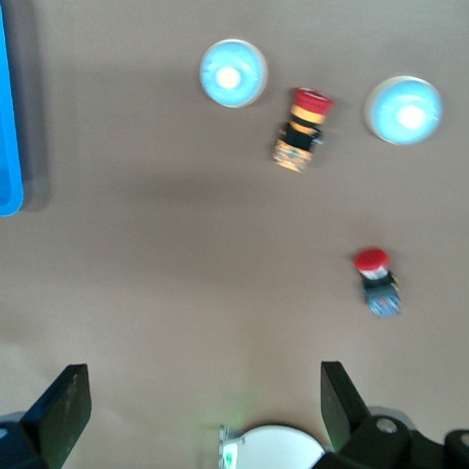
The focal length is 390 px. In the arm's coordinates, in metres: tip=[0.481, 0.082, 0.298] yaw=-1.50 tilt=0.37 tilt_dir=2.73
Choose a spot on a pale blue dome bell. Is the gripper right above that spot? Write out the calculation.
Pale blue dome bell: at (233, 67)
Spot straight below the gripper: (266, 165)
Gap right in the image ≈ -0.029 m
Gap up in the image ≈ 0.104 m
Image right, in the arm's axes = (cos(yaw), sin(yaw)) = (cos(-1.50), sin(-1.50)) = (0.071, -0.997)
Image up, in the arm's axes = (-sin(yaw), cos(yaw)) = (0.997, 0.071)
Move = gap right * image right + gap up * image up = -0.029 * (0.071, -0.997) + 0.104 * (0.997, 0.071) = (0.102, 0.036) m
Goal = tip + move = (0.481, 0.082) + (0.102, 0.036) = (0.583, 0.118) m
Distance to move = sqrt(0.102^2 + 0.036^2) = 0.108 m
Lined up (within 0.02 m)? 0.108 >= 0.02, so no
